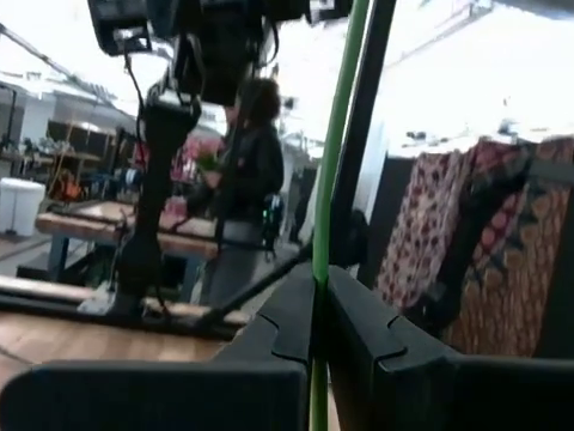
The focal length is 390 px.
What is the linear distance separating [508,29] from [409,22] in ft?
2.633

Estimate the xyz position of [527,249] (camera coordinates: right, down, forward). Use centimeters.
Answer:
(141.6, 20.0, 226.8)

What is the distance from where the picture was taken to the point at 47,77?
4818mm

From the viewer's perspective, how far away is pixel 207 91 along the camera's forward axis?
368mm

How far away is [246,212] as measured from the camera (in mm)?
2040

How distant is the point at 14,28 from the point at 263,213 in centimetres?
465.3

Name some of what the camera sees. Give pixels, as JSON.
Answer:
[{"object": "green stem", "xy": [331, 156]}]

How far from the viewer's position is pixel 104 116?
16.518ft

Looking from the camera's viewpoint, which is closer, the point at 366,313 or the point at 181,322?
the point at 366,313

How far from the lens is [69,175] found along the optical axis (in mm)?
4979

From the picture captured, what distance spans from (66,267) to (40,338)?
131.1 centimetres

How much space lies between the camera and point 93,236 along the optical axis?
1.628 metres

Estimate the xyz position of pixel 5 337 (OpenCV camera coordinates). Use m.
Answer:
(-0.431, 0.186, 0.580)

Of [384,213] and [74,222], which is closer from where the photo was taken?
[74,222]

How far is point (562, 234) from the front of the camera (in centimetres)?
210.2

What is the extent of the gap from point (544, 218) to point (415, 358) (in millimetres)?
2590

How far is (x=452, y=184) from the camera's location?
3058mm

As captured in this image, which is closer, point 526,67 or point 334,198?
point 334,198
